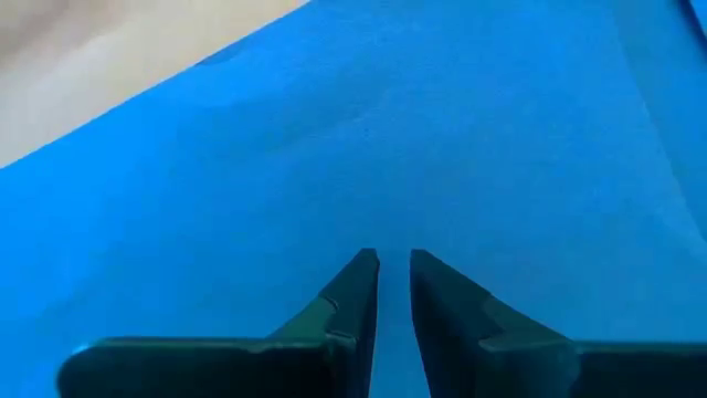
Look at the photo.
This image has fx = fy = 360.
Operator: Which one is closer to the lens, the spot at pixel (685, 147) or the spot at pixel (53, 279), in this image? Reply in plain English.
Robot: When the spot at pixel (685, 147) and the spot at pixel (53, 279) are compared by distance to the camera, the closer is the spot at pixel (53, 279).
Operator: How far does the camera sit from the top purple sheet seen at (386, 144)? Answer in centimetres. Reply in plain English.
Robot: The estimated depth of the top purple sheet seen at (386, 144) from the camera is 11.4 cm.
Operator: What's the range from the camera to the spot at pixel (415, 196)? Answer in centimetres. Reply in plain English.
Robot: The camera is separated from the spot at pixel (415, 196) by 11.7 cm.
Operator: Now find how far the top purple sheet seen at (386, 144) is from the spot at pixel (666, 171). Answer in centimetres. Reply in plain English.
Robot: The 3D distance between the spot at pixel (666, 171) and the top purple sheet seen at (386, 144) comes to 10.6 cm.
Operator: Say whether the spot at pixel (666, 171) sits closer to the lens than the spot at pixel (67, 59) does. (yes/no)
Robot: No
